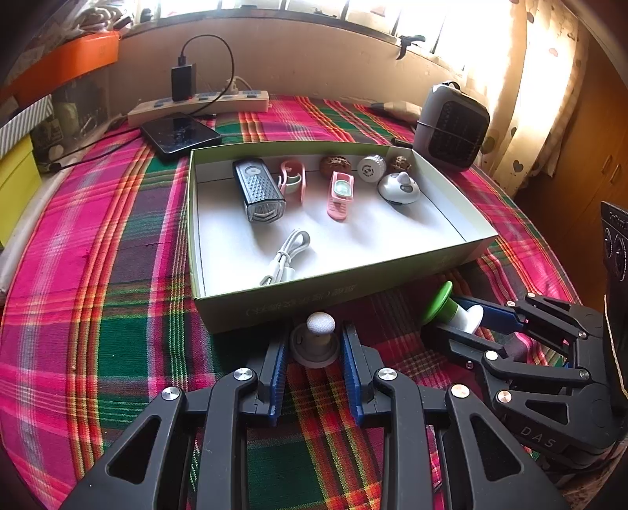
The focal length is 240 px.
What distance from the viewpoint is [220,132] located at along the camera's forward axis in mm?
266

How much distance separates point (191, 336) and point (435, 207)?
0.257 m

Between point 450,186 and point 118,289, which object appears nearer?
point 118,289

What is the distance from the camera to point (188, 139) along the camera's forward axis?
0.227m

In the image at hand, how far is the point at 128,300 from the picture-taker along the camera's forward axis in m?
0.117

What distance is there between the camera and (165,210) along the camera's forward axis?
0.167m

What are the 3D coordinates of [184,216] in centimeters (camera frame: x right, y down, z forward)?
(-10.0, -3.9, 16.5)

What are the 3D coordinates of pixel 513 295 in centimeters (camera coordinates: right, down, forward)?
(20.4, 3.0, 18.4)

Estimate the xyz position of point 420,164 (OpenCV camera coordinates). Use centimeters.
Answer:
(12.3, -11.8, 24.3)

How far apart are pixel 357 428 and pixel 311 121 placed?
0.398 meters

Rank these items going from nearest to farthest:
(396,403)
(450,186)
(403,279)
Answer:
(396,403), (403,279), (450,186)

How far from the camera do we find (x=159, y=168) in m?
0.200

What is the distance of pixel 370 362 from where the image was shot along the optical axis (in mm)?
87

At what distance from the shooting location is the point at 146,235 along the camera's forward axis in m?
0.147

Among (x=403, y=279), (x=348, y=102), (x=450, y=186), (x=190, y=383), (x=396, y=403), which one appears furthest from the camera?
(x=348, y=102)

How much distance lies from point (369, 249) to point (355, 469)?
0.146 metres

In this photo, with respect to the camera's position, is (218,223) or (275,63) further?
(275,63)

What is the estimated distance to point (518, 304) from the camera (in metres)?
0.120

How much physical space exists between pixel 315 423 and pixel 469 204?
0.224 metres

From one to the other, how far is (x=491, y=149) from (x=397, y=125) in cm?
23.7

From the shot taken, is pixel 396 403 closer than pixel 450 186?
Yes

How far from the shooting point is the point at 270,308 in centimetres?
11.4

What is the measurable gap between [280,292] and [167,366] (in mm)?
74
